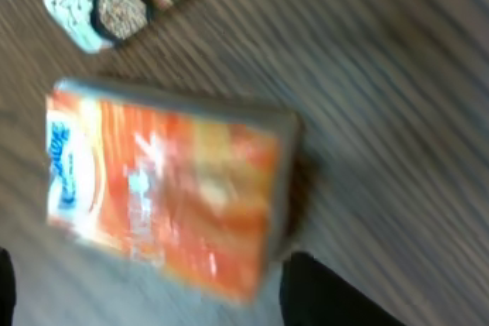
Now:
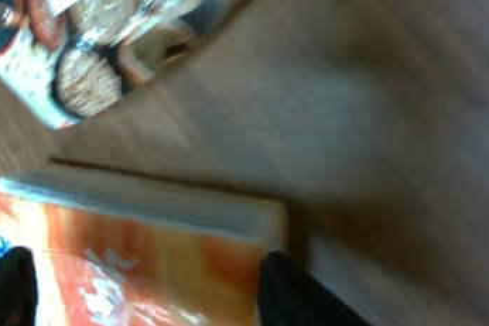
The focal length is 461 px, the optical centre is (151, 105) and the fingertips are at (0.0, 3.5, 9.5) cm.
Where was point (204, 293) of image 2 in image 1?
[230, 169]
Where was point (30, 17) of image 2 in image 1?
out of view
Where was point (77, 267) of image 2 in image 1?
[124, 149]
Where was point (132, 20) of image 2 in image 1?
out of view
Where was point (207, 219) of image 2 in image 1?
[233, 113]
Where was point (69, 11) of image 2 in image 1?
out of view
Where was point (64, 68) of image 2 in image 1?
out of view
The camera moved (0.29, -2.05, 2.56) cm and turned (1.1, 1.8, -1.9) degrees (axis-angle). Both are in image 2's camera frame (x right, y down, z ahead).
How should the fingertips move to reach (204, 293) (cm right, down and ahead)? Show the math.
Match in image 1: (230, 169)
Lens distortion: small
Corrected for the turn = (230, 169) rotated by (-1.1, -1.8, 1.9) degrees = (213, 180)
Shift in y = 180 - 293 = -113 px
Pixels from centre = 180 - 105 = 75 px
Depth = (focal length × move down - pixels from centre × move ahead) / shift = (461 × (-2.05) - 75 × 2.56) / (-113) = (-945.05 - 192) / (-113) = -1137.05 / (-113) = 10.1 cm
Right of the camera = (x - centre x) × depth / focal length = (204 - 151) × 10.1 / 461 = 1.2 cm
Down from the camera = (y - centre y) × depth / focal length = (293 - 105) × 10.1 / 461 = 4.1 cm
Offset = (right, down, depth) - fingertips = (1.2, 4.1, 10.1) - (0.0, 3.5, 9.5) = (1.2, 0.6, 0.6) cm
If I closed now, would that point be between the fingertips? yes
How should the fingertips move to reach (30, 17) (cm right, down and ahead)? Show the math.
Match in image 1: out of view, so can't triangulate
Depth by eye ≈ 11.0 cm
Right of the camera = (x - centre x) × depth / focal length = (30 - 151) × 11.0 / 461 = -2.9 cm
Down from the camera = (y - centre y) × depth / focal length = (17 - 105) × 11.0 / 461 = -2.1 cm
Offset = (right, down, depth) - fingertips = (-2.9, -2.1, 11.0) - (0.0, 3.5, 9.5) = (-2.9, -5.6, 1.5) cm
If I closed now, would that point be between the fingertips? no
